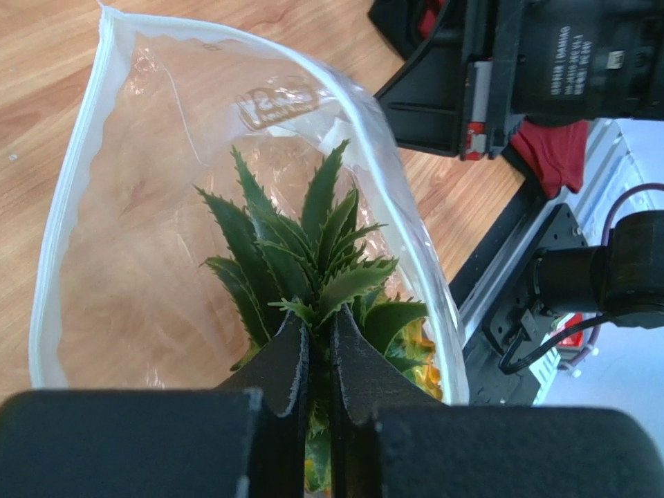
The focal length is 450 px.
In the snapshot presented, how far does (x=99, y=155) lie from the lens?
0.783ft

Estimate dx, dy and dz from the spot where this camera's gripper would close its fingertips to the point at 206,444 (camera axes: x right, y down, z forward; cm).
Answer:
(-0.5, -0.7, -11.8)

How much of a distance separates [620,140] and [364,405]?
69.1 cm

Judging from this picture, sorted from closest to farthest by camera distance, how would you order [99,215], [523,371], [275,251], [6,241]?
[275,251] < [6,241] < [99,215] < [523,371]

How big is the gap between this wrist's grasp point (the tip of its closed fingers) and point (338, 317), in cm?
2.4

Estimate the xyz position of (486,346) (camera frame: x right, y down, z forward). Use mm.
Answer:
(138, 87, 402)

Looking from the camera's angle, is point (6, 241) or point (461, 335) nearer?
point (6, 241)

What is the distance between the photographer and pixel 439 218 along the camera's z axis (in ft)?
1.277

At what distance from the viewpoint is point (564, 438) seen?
3.2 centimetres

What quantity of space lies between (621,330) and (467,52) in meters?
0.483

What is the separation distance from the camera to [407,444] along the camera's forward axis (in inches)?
1.23

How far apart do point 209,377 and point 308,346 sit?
0.179 meters

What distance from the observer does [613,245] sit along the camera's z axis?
1.213 feet

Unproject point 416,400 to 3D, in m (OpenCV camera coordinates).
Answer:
(0.014, 0.024, 0.072)

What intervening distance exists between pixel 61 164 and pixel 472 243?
1.069ft

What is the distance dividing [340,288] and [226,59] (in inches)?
8.51

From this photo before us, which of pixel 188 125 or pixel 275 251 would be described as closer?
pixel 275 251

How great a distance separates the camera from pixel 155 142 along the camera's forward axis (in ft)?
0.842

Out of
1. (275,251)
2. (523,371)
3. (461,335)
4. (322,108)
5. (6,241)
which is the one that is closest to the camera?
(275,251)

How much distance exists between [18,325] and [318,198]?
16.3 cm

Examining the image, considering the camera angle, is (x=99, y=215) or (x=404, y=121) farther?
(x=404, y=121)

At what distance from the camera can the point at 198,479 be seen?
0.029m

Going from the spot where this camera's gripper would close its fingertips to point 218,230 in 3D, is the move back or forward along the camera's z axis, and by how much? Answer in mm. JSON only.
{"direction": "forward", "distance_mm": 123}

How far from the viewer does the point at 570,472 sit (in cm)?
3.0

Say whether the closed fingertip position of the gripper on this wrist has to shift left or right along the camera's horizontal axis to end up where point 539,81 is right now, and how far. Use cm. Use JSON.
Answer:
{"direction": "right", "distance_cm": 10.2}

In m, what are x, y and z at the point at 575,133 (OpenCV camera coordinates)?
(0.260, -0.124, 0.483)

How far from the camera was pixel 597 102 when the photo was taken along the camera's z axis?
212mm
